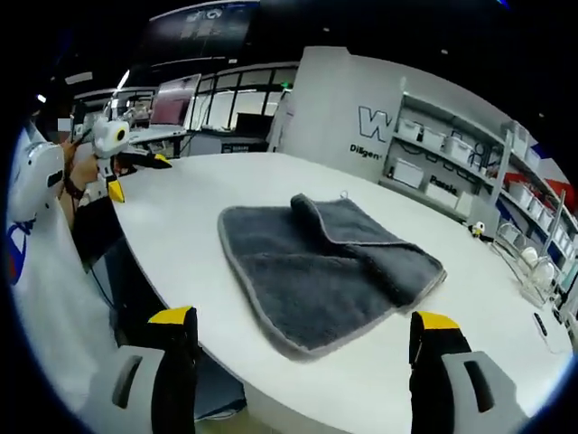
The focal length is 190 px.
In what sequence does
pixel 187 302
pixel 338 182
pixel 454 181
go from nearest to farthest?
pixel 187 302 → pixel 338 182 → pixel 454 181

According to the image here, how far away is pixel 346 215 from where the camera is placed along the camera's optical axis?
1.478 feet

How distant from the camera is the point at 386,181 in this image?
2.097 metres

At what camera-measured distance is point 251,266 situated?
228 mm

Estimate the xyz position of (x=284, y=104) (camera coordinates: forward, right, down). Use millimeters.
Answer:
(2447, -251, -1818)

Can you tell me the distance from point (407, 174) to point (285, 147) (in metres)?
1.897

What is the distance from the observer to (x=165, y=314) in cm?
8.0

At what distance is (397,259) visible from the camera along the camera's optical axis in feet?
0.945

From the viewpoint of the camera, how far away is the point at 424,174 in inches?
87.68

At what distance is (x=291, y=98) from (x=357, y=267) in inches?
122.56

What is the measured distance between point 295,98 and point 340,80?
2.535ft

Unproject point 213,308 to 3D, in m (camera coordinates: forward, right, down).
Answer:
(0.172, -0.091, 0.086)

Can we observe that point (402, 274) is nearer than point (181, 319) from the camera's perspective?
No

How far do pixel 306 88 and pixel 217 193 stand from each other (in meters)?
2.898

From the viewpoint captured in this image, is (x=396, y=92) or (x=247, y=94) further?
(x=247, y=94)

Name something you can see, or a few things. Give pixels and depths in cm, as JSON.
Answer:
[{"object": "grey towel", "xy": [325, 262], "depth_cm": 25.7}]

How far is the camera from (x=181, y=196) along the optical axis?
0.384 meters

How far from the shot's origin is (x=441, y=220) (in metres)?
0.796
